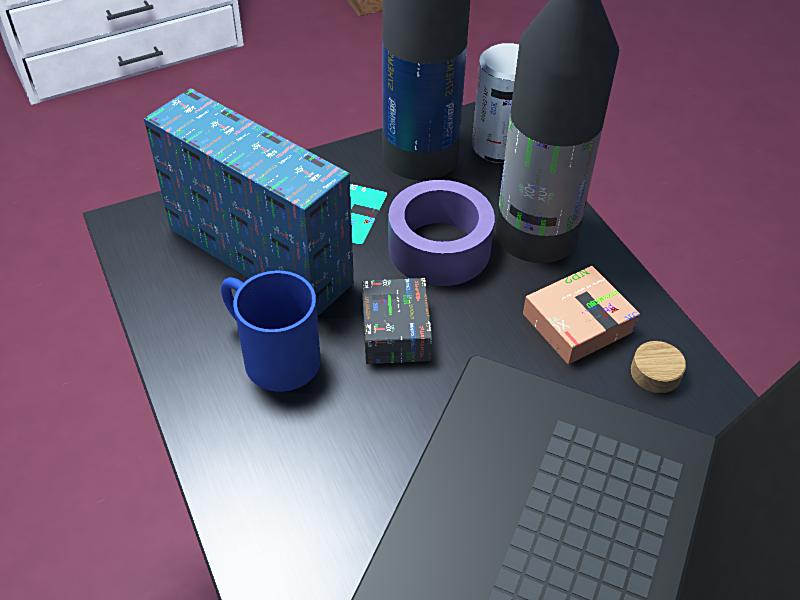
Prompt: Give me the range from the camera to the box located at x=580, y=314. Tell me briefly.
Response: Seen from the camera, the box located at x=580, y=314 lies at a depth of 885 millimeters.

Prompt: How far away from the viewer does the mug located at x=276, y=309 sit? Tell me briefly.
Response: In this image, the depth of the mug located at x=276, y=309 is roughly 873 millimeters.

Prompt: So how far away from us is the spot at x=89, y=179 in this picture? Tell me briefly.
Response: The spot at x=89, y=179 appears at a camera distance of 2190 millimeters.

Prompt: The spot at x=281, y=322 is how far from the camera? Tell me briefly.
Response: The camera is separated from the spot at x=281, y=322 by 887 millimeters.

